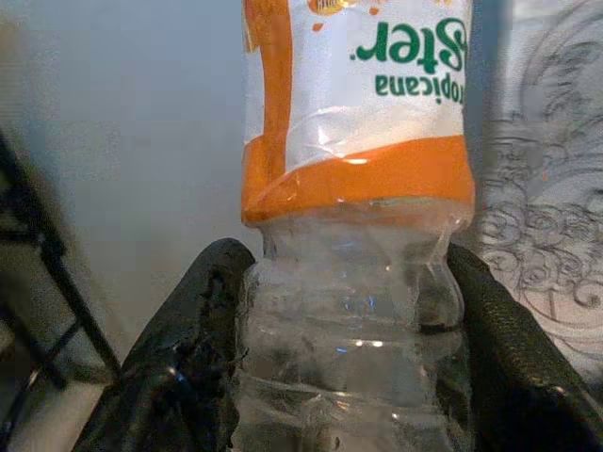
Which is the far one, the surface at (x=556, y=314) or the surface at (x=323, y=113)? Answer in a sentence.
The surface at (x=556, y=314) is deeper.

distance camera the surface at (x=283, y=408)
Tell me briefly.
Roughly 7 centimeters.

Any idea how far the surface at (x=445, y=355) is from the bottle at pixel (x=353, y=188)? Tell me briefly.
About 3 centimeters, straight-line.

